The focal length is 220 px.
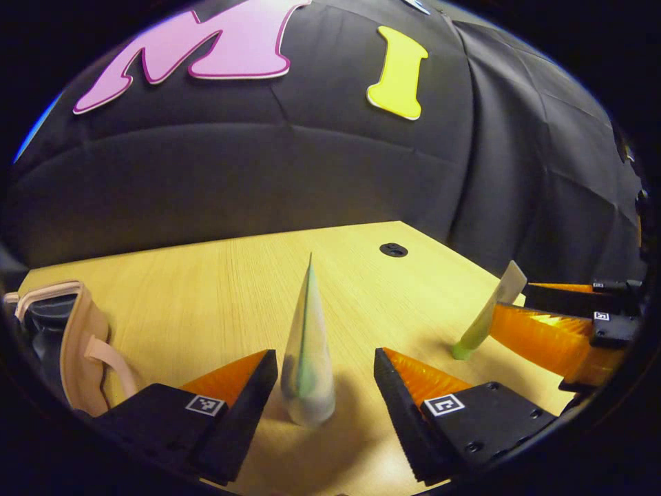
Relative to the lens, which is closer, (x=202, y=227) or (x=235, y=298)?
(x=235, y=298)

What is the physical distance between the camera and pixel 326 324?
230 millimetres

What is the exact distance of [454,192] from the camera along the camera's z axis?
579 mm

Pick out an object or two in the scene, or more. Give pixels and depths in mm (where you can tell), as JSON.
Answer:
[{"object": "large tube", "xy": [309, 351]}, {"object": "pink suitcase", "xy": [72, 344]}, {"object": "small tube", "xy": [488, 314], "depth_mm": 157}, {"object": "wooden table", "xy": [209, 290], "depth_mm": 252}]

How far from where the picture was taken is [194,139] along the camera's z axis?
240 mm

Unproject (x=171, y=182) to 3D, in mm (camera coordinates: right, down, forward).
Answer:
(-242, -114, 263)

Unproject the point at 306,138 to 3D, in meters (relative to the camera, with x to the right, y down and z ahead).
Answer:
(-0.038, -0.201, 0.319)

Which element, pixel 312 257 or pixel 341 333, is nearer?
pixel 341 333

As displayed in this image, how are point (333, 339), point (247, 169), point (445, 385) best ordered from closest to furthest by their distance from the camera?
1. point (445, 385)
2. point (333, 339)
3. point (247, 169)

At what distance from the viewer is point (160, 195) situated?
10.38 inches

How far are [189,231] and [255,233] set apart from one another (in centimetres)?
12.5

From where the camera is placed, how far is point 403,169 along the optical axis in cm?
45.0

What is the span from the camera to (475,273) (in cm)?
36.2

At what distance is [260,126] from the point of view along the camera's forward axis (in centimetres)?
27.5

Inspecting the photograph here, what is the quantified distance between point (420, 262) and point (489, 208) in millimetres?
401

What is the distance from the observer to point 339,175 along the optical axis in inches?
15.43

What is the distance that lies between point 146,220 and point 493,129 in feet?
2.96

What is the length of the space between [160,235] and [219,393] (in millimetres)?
346
